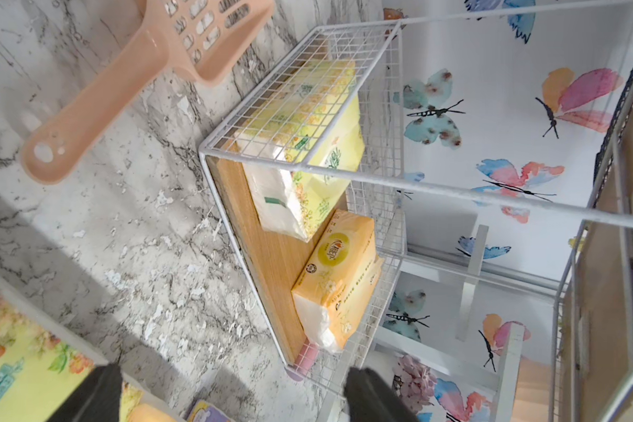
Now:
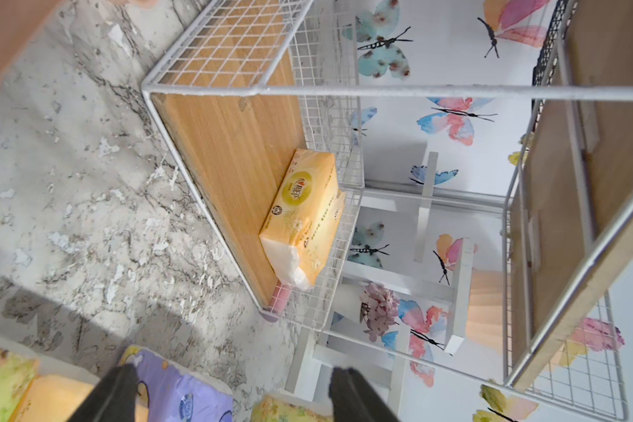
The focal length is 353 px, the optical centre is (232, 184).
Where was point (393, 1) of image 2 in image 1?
[447, 75]
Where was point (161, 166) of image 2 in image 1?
[207, 218]
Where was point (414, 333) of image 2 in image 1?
[451, 419]
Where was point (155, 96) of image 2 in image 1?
[209, 157]
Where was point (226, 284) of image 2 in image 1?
[254, 335]
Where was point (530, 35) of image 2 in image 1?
[593, 119]
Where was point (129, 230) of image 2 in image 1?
[172, 274]
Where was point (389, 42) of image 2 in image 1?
[440, 112]
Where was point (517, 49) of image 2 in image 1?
[579, 132]
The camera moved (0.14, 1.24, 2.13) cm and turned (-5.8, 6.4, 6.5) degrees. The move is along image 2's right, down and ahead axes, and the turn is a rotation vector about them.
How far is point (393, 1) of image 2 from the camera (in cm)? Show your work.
Match in image 1: (447, 75)
Lens distortion: small, but non-square pixels can throw off triangulation
Depth ≈ 53.9 cm
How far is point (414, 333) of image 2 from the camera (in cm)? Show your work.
Match in image 1: (451, 419)
Lens distortion: small, but non-square pixels can throw off triangulation
Depth ≈ 70.5 cm
